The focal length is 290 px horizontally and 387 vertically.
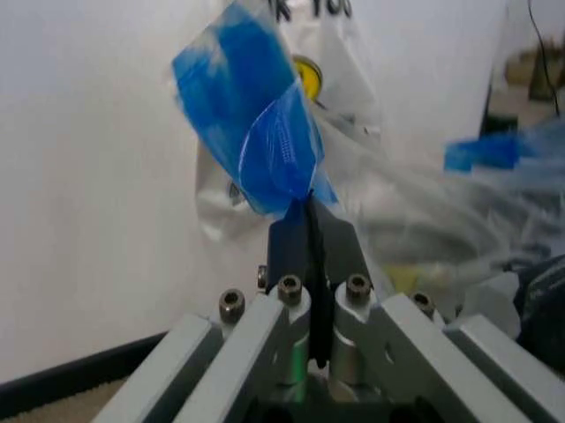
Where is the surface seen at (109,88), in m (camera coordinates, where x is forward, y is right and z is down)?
(0.371, -0.223, -0.123)

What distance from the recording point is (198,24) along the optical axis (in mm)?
386

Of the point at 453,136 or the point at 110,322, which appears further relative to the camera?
the point at 453,136

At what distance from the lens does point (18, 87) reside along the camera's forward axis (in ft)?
1.107

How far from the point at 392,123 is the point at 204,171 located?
36.9 centimetres

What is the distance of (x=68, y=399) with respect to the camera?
1.541 feet

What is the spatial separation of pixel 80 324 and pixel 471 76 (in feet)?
2.666

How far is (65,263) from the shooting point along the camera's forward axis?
414 millimetres

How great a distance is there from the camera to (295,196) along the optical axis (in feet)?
0.421

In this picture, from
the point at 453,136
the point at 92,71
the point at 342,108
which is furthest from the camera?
the point at 453,136

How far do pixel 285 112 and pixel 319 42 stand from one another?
0.333 meters

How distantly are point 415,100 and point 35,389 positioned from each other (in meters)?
0.759

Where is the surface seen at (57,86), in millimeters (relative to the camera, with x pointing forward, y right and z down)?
(351, -276, -119)

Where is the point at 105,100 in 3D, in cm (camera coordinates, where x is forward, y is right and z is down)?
(37.3, -23.0, -11.2)

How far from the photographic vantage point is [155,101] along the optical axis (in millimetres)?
396

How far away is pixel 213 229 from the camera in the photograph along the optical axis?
17.72 inches

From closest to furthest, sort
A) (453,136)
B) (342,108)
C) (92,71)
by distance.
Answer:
(92,71), (342,108), (453,136)

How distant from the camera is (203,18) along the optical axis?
38.6cm

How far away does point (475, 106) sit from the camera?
2.076 ft

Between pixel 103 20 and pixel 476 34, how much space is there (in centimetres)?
65.6

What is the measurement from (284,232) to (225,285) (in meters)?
0.430

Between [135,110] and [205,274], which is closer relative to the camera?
[135,110]
